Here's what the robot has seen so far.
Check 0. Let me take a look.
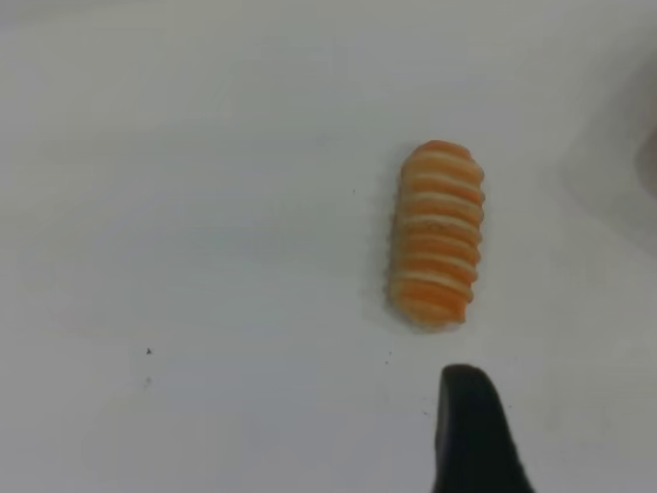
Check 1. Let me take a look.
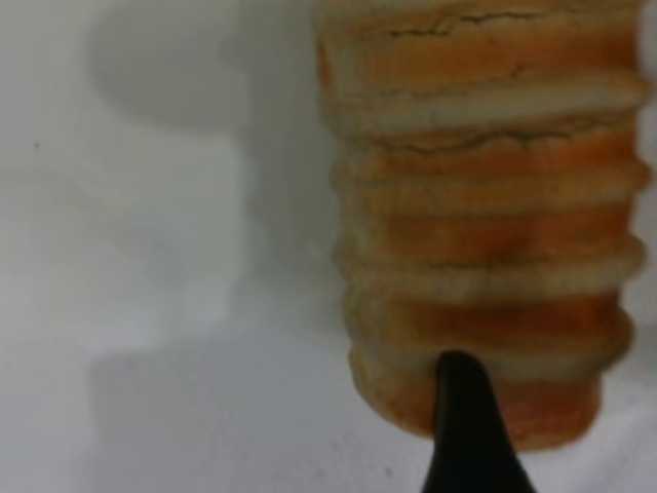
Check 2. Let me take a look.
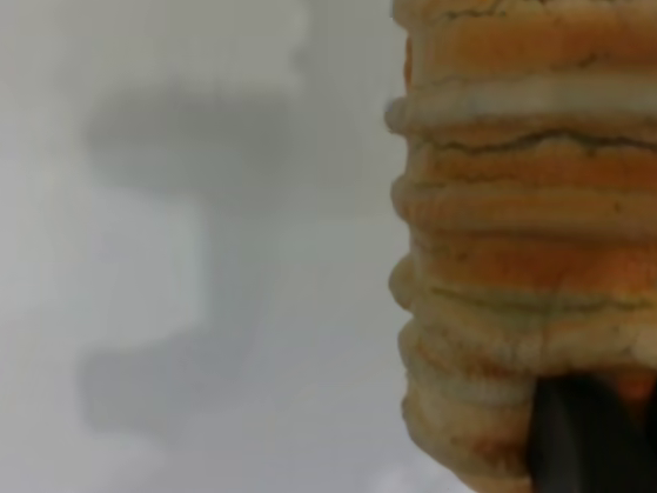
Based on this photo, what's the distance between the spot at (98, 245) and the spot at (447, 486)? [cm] About 13.7 cm.
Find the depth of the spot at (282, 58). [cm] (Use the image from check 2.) About 21.8 cm.
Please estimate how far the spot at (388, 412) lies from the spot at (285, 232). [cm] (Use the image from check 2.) About 6.8 cm.
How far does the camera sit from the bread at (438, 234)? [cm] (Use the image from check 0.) About 50.7 cm.
